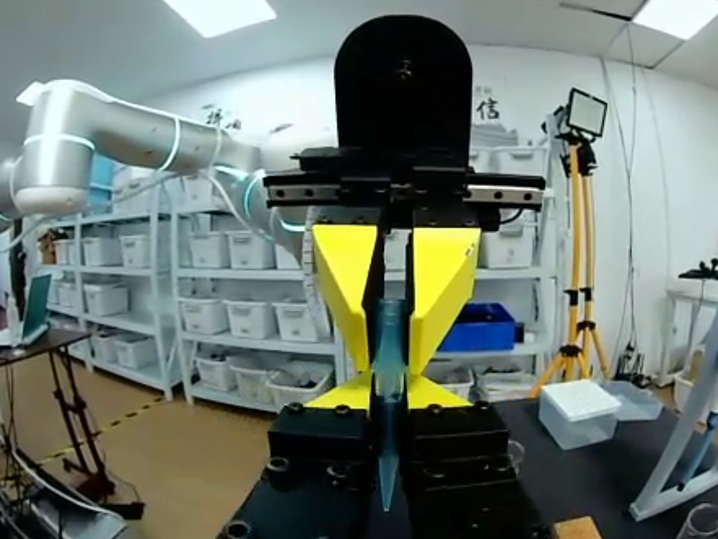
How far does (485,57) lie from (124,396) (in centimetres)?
376.5

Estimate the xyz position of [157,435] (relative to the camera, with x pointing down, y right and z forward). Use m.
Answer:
(1.008, -1.235, 1.635)

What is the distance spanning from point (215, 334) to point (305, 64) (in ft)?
6.998

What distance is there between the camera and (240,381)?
2.014 m

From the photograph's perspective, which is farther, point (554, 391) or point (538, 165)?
point (538, 165)

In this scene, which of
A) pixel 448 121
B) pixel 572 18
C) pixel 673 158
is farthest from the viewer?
pixel 673 158

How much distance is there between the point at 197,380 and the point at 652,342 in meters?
3.520

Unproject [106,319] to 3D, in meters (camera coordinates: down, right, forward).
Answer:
(0.446, -2.096, 2.255)

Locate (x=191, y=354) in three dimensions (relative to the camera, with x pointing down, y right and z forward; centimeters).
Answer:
(63.5, -125.0, 228.3)

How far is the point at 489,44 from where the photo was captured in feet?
6.751

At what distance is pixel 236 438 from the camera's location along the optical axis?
68.29 inches

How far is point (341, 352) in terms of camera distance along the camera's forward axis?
1870 millimetres

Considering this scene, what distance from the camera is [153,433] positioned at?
1.647 meters

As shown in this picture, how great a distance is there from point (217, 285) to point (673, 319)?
11.379 ft

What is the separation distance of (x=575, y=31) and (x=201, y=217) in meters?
3.186

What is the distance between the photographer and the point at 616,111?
1.886m

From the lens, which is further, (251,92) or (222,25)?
(251,92)

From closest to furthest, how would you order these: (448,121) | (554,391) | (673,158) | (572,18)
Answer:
(448,121) < (554,391) < (572,18) < (673,158)

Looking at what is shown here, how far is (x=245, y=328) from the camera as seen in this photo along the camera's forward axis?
2006 millimetres

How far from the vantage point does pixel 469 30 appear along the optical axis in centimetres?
191.7

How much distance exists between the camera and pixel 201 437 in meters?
1.709

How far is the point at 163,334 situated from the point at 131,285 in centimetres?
91.8
